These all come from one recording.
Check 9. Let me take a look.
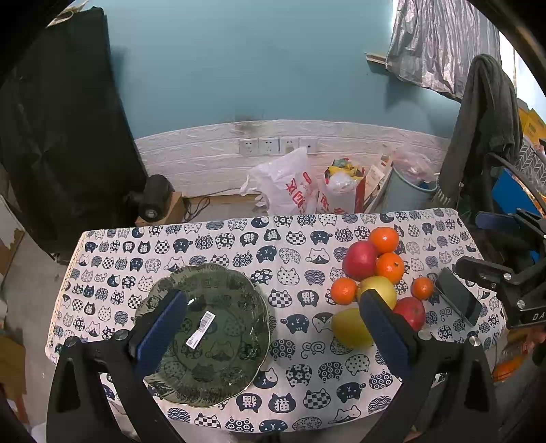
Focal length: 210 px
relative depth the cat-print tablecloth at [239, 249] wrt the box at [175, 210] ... -0.512 m
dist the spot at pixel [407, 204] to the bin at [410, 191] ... 0.074 m
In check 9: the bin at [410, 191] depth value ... 0.741 m
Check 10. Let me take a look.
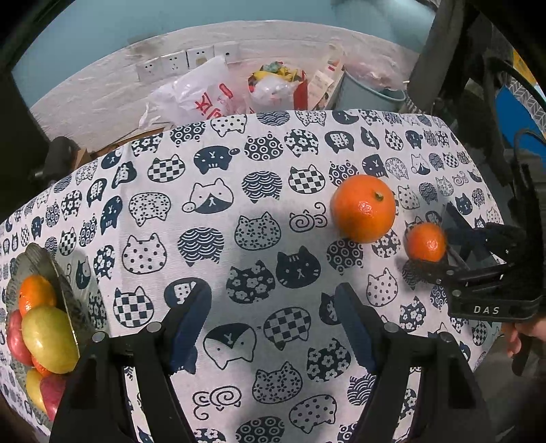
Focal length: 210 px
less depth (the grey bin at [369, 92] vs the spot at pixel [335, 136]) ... The spot at pixel [335, 136]
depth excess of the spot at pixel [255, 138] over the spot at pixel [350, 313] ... 0.131 m
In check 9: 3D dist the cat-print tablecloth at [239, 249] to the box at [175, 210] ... 0.661 m
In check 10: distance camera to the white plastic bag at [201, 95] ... 0.476 m
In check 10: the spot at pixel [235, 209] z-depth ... 0.195 m
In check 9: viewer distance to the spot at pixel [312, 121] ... 0.770 m
